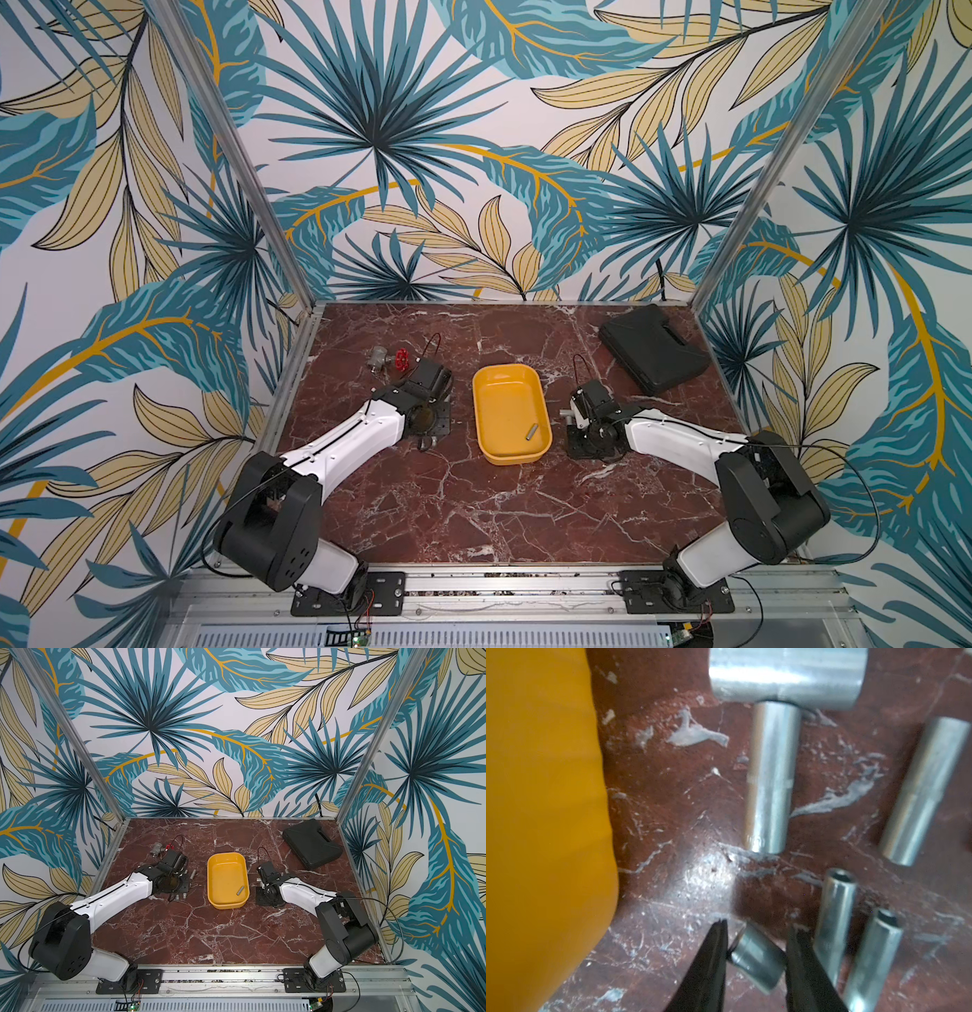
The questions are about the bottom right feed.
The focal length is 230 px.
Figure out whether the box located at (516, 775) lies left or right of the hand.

left

